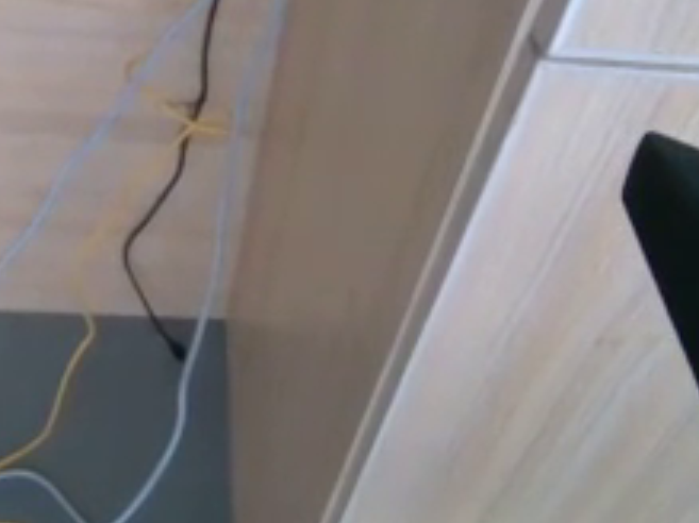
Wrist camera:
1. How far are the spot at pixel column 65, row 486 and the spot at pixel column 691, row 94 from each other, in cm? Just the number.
86
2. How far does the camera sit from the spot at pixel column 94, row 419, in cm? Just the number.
118
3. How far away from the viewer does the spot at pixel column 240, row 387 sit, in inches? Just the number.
45
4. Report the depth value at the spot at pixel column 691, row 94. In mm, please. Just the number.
455
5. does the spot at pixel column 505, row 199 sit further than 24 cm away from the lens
Yes
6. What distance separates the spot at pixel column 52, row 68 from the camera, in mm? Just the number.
1005
